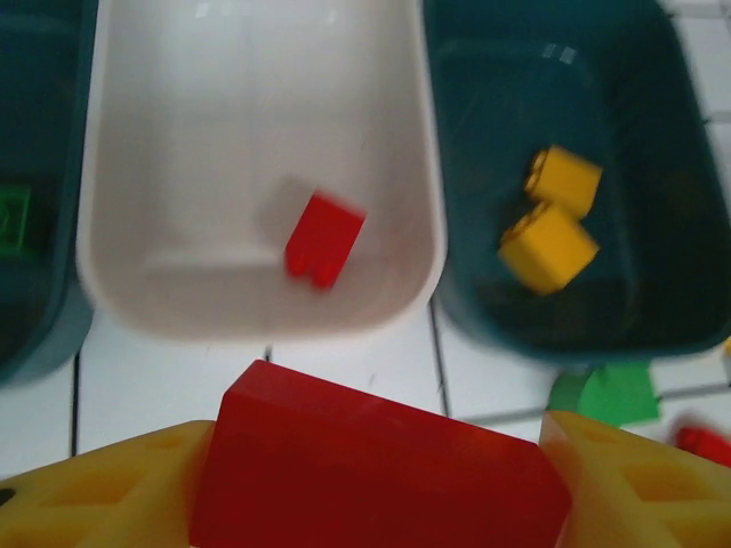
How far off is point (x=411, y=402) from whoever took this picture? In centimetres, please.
About 26.1 centimetres.
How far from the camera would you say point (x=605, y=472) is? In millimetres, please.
About 63 millimetres.
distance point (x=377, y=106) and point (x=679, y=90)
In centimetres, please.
Straight line: 18.5 centimetres.
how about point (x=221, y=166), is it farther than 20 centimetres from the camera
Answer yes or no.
Yes
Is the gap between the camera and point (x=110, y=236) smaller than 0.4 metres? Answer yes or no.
Yes
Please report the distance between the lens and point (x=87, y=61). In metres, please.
Roughly 0.209 metres.
